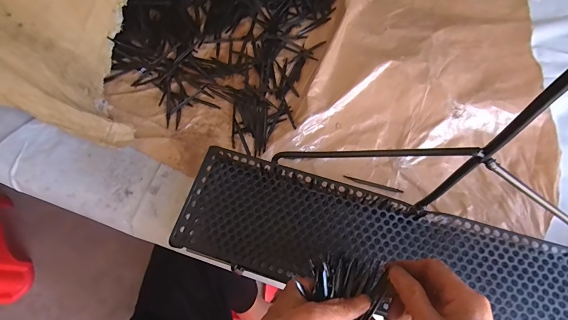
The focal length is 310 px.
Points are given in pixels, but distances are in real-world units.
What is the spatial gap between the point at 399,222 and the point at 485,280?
0.387 ft

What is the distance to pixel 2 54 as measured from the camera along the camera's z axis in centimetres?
44.3

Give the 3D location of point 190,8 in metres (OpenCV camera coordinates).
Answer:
(-0.195, -0.315, 0.641)

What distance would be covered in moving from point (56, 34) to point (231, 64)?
0.292m

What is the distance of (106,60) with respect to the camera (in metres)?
0.570

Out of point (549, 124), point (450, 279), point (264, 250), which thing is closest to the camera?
point (450, 279)

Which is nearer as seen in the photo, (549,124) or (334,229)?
(334,229)

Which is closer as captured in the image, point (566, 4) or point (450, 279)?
point (450, 279)

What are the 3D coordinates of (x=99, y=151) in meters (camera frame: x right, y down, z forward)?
(-0.318, -0.015, 0.532)

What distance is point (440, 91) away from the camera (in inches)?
20.90

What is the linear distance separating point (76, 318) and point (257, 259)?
933 mm

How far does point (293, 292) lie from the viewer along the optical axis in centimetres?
30.9

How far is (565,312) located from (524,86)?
37.9cm

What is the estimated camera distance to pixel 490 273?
0.377 meters

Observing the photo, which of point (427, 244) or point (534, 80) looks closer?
point (427, 244)

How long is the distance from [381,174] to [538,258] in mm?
224

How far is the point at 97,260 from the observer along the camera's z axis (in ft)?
3.265

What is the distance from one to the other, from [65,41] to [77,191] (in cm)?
25.8

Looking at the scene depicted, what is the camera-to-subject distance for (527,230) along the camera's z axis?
1.535 ft

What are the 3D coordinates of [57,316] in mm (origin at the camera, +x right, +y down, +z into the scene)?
(-712, 492, 969)

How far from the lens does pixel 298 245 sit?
1.287 feet

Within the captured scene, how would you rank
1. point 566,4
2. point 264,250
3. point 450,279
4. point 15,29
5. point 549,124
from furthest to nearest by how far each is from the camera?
1. point 566,4
2. point 549,124
3. point 15,29
4. point 264,250
5. point 450,279

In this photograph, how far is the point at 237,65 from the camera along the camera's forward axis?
1.958ft
